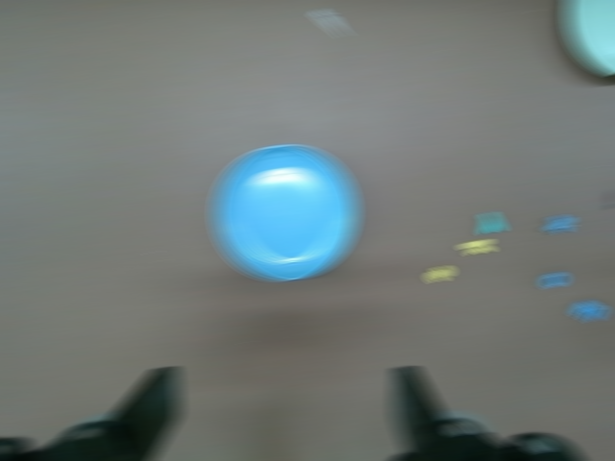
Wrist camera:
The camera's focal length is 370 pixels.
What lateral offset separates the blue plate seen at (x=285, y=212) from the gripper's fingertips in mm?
27 left

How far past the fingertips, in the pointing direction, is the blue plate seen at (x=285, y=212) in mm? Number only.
401

